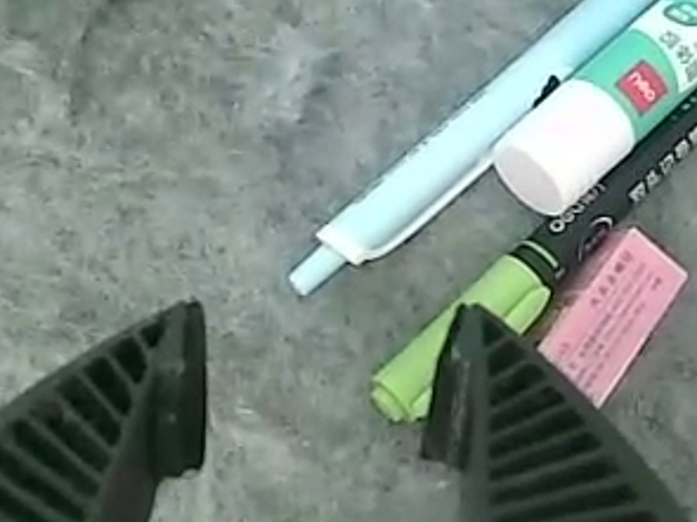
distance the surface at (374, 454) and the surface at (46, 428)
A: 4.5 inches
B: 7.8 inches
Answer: A
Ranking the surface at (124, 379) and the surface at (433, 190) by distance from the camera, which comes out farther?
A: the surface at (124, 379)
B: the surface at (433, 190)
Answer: B
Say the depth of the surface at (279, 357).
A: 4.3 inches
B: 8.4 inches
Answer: B
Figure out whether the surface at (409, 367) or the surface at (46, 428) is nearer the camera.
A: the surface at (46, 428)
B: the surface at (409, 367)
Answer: A
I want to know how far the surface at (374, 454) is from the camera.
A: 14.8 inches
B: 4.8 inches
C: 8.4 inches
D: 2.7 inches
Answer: C
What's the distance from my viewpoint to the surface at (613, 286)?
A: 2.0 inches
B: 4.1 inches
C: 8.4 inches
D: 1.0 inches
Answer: C
